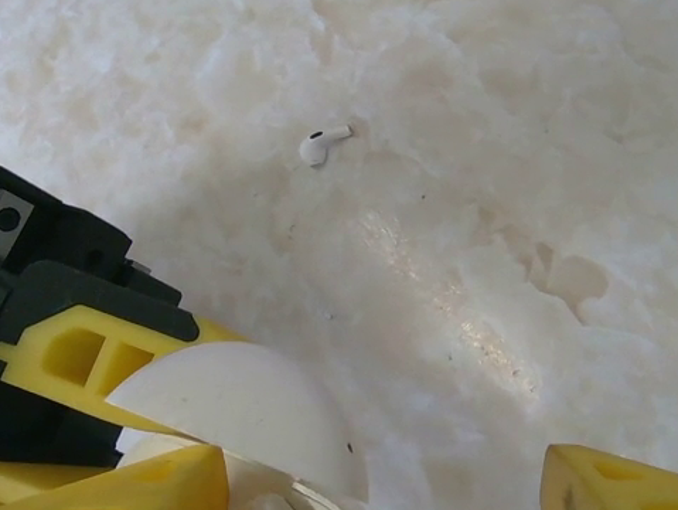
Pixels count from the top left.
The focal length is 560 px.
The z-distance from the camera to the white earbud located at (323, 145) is 32.9 cm.
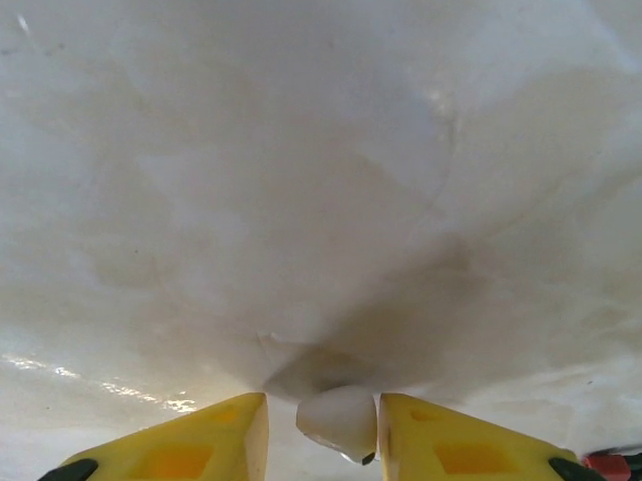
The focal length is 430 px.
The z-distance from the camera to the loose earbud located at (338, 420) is 8.5 cm.
